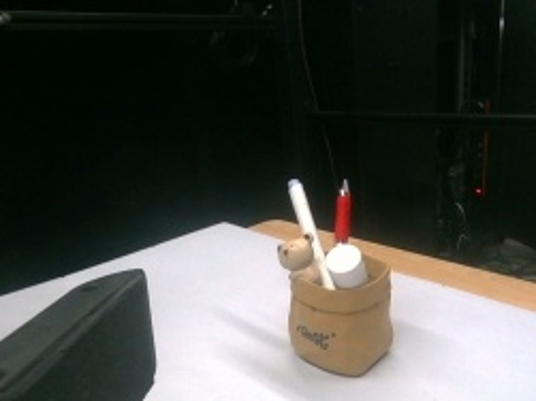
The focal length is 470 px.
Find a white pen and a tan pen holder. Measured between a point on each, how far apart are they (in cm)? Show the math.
White pen: pixel (295, 188), depth ≈ 39.9 cm
Tan pen holder: pixel (340, 323), depth ≈ 33.8 cm
Gap across the image ≈ 11.3 cm
Depth gap = 39.9 − 33.8 = 6.1 cm
Total distance = √(gap across the image² + depth gap²) = √(11.3² + 6.1²) = 12.8 cm
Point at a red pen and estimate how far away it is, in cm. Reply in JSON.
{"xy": [342, 203], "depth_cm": 39.1}
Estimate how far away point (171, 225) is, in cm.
141.3
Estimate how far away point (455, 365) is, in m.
0.362
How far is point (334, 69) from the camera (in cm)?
149.6
